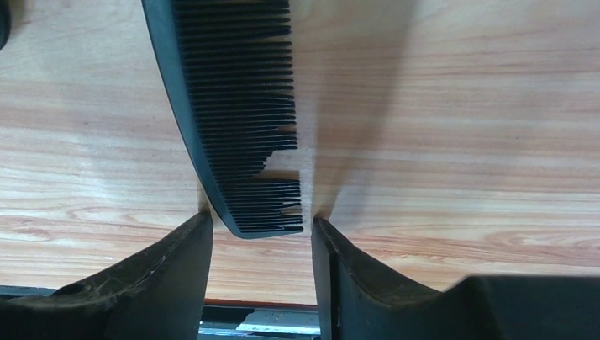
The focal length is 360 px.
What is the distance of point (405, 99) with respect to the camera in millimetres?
106

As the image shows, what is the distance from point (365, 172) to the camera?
0.420ft

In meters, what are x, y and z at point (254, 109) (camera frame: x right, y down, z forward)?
(-0.014, -0.018, 0.105)

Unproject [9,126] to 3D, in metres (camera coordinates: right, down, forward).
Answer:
(-0.095, -0.014, 0.111)

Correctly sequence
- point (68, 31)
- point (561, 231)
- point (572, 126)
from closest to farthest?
point (68, 31), point (572, 126), point (561, 231)

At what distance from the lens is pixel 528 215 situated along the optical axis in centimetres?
14.6

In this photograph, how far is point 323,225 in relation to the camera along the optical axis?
0.427 feet

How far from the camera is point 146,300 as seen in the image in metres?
0.070

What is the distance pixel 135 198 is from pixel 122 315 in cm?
8.6

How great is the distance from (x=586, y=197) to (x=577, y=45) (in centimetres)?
6.9

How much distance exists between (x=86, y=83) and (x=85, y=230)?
0.265ft

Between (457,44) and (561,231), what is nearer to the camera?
(457,44)

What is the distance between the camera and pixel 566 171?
0.129m

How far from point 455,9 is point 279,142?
59mm

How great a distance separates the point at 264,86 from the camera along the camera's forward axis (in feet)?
0.329

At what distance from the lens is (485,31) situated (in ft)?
0.303

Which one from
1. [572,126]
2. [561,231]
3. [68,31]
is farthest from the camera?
[561,231]

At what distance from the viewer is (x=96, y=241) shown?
15.9 cm

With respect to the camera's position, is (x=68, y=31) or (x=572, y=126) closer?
(x=68, y=31)

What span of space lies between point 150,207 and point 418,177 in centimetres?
10.4

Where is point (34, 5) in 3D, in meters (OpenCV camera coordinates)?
(-0.065, -0.040, 0.084)

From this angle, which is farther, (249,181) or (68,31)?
(249,181)

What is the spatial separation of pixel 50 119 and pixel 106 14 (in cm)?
4.5
